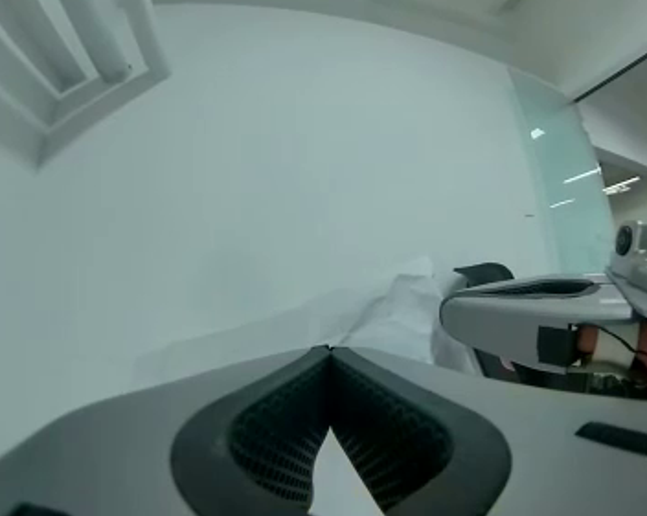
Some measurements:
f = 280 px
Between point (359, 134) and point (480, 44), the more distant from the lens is point (480, 44).
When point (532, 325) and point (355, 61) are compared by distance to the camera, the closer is point (532, 325).
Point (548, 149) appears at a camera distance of 4.6 ft.
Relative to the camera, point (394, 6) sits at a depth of 4.4 ft.
